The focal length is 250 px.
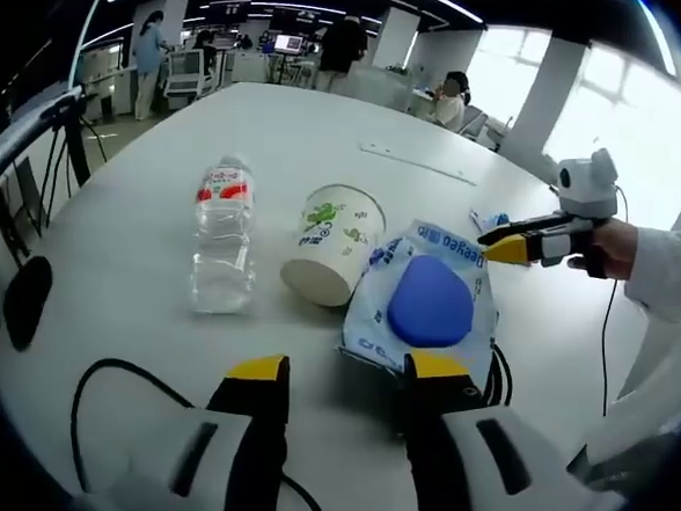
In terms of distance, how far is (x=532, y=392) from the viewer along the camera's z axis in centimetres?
16.3

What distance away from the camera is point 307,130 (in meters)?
0.45

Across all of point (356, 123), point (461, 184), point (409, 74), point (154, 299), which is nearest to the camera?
point (154, 299)

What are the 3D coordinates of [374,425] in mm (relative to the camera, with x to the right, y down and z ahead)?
(22, 113, 132)

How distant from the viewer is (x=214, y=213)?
0.16 m

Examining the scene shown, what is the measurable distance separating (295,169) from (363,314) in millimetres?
245

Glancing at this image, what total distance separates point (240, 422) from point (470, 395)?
0.258 feet

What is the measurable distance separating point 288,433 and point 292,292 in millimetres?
109

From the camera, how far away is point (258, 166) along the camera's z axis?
12.20 inches

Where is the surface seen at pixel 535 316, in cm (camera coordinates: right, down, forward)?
(25.9, 8.4, 24.1)

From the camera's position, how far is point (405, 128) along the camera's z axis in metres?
0.69

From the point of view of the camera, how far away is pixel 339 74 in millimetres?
2106

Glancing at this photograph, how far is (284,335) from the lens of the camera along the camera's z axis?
0.541 feet

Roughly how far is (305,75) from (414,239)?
3557 millimetres

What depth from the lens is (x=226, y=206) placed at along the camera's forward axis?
6.43 inches

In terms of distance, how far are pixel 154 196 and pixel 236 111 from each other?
36.3 cm

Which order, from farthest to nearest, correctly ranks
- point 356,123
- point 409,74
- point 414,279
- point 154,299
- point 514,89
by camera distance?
point 409,74 > point 514,89 > point 356,123 > point 414,279 > point 154,299

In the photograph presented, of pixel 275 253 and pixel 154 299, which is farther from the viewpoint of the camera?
pixel 275 253

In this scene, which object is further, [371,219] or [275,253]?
[275,253]

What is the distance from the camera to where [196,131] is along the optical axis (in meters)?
0.36

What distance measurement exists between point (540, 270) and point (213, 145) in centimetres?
59.6

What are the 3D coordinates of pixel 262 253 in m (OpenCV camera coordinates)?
(-0.070, -0.002, 0.211)

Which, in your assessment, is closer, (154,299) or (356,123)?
(154,299)
